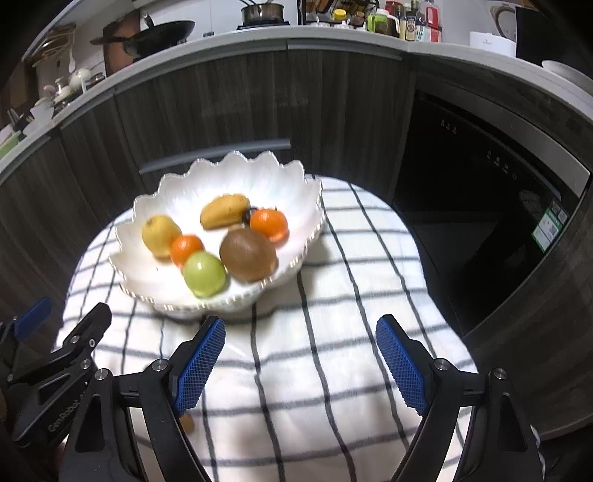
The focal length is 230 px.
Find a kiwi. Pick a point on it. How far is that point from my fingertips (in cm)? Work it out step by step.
Where the fingertips would meet: pixel (302, 318), depth ≈ 12.9 cm
Kiwi: pixel (248, 255), depth ≈ 23.2 cm
Ahead = object depth - fingertip depth = 23.2 - 12.9 = 10.3 cm
Right of the fingertips ≈ -5.5 cm
Down from the fingertips ≈ -3.6 cm
Straight-line distance = sqrt(ahead^2 + right^2 + down^2) = sqrt(10.3^2 + (-5.5)^2 + (-3.6)^2) = 12.2 cm
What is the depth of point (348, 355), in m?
0.21
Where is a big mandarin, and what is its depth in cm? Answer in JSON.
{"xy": [186, 245], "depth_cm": 24.7}
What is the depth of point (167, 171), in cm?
70.8
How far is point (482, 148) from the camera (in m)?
0.34
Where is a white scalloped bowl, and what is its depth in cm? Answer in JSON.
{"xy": [270, 184], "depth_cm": 34.5}
